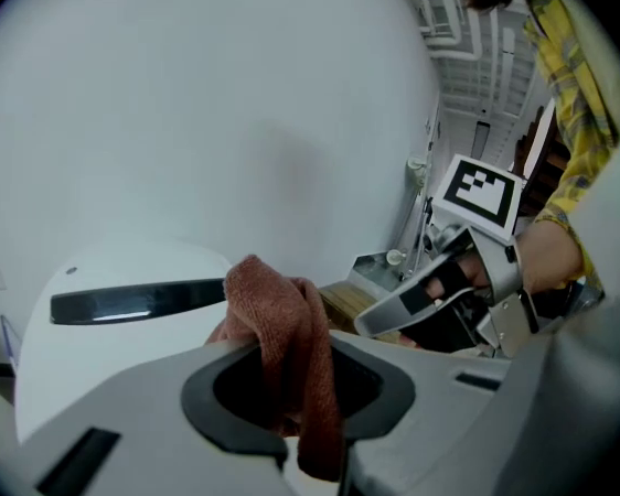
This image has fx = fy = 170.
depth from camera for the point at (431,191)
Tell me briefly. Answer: It's about 46.3 inches away.
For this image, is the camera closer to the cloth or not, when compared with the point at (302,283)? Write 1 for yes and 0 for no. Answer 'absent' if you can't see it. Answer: 1
